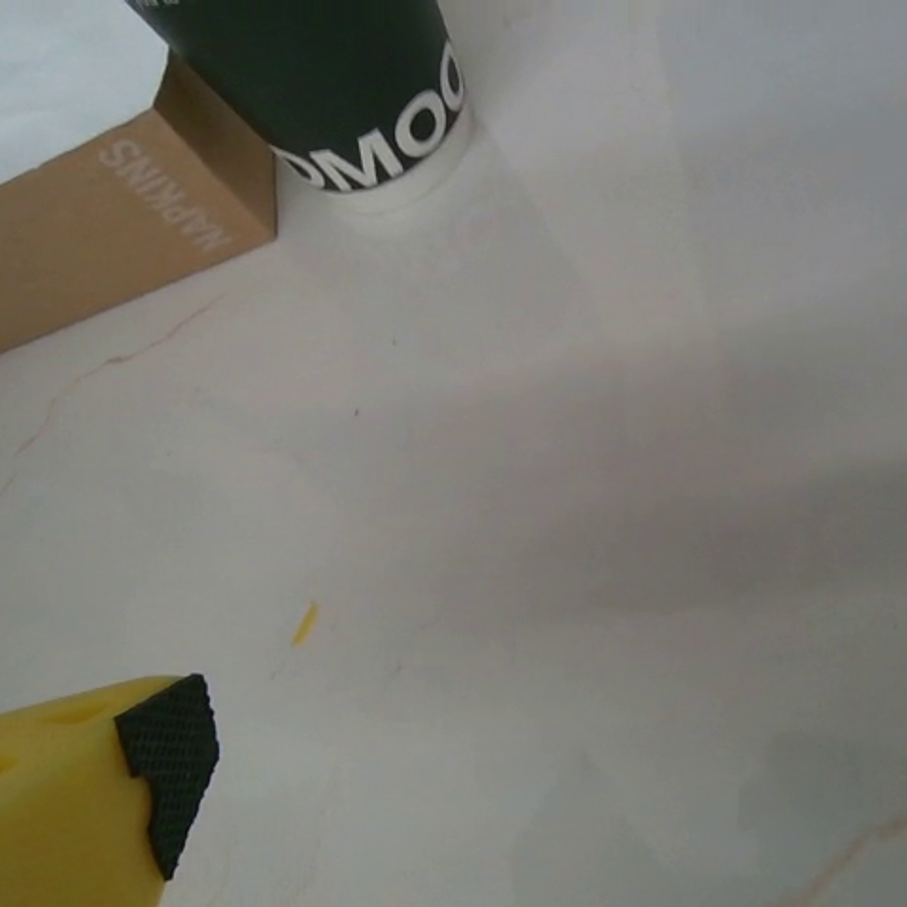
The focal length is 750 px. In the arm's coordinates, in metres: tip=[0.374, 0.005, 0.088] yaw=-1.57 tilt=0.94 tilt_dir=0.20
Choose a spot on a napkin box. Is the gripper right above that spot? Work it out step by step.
Napkin box: at (112, 229)
Going straight down, the gripper lands at: (661, 756)
Gap right in the picture ≈ -0.169 m
Gap up in the picture ≈ 0.160 m
Picture right, in the arm's axes = (cos(yaw), sin(yaw)) = (cos(-1.57), sin(-1.57)) = (0.001, -1.000)
Picture up, in the arm's axes = (-sin(yaw), cos(yaw)) = (1.000, 0.001)
Move = gap right × picture right + gap up × picture up = -0.169 × (0.001, -1.000) + 0.160 × (1.000, 0.001) = (0.160, 0.169) m
New position = tip + move = (0.374, 0.005) + (0.160, 0.169) = (0.534, 0.174) m
Length of the move = √(0.160² + 0.169²) = 0.233 m
Lined up (within 0.02 m)? 0.233 ≥ 0.02, so no
